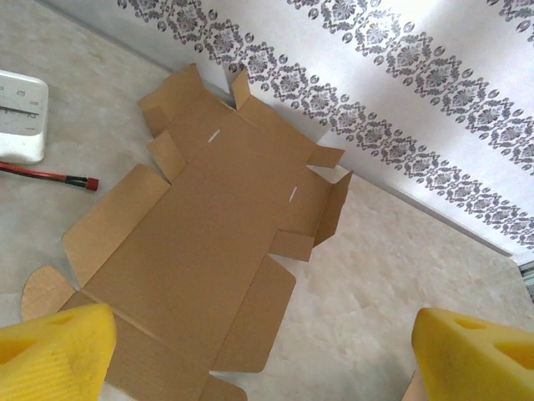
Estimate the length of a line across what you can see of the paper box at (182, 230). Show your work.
Physical span: about 22.1 cm
Edges: (114, 188), (289, 297)
Span in the image = sqrt((289 - 114)^2 + (297 - 188)^2) = 206 px
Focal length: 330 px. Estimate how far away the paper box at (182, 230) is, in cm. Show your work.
Depth = focal length * physical span / span in the image = 330 * 22.1 / 206 = 35.4 cm
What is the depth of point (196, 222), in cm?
38.9
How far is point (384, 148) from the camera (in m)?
0.600
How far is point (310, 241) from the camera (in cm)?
42.8
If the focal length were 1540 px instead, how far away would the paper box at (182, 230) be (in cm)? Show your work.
Depth = focal length * physical span / span in the image = 1540 * 22.1 / 206 = 165.2 cm
